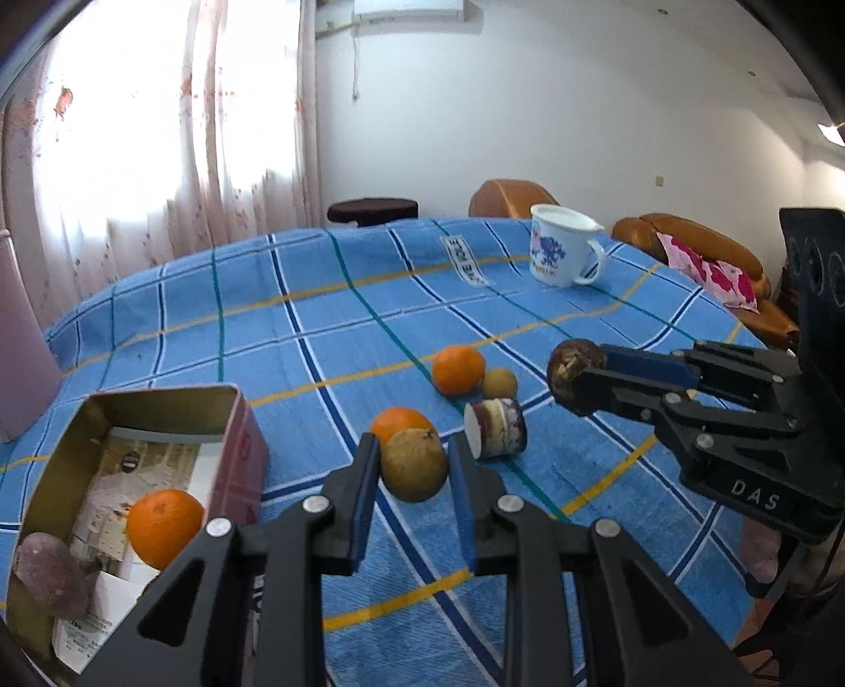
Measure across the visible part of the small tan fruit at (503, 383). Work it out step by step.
Actual span ≈ 2.5 cm
Edge pixels: (481, 383), (517, 383)
Span in the image = 517 - 481 = 36 px
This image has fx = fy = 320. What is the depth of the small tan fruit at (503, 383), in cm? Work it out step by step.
Depth = focal length × actual span / span in the image = 320 × 2.5 / 36 = 22.2 cm
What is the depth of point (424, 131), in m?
1.94
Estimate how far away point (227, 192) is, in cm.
121.4
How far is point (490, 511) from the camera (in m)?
0.08
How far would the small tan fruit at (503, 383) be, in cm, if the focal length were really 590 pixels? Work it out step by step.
Depth = focal length × actual span / span in the image = 590 × 2.5 / 36 = 41.0 cm
